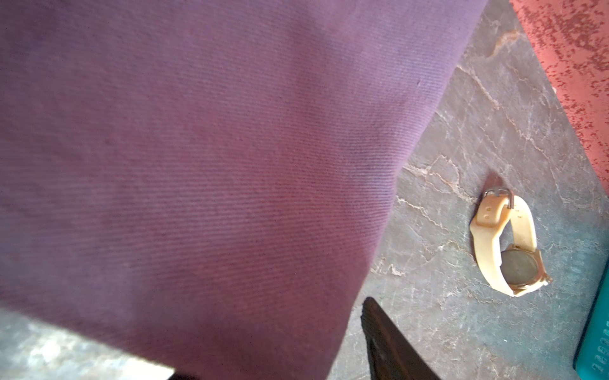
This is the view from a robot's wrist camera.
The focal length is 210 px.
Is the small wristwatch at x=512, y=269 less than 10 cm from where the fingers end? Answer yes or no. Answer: No
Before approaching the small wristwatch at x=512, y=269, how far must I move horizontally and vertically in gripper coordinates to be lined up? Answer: Right: 16.2 cm, then down: 3.7 cm
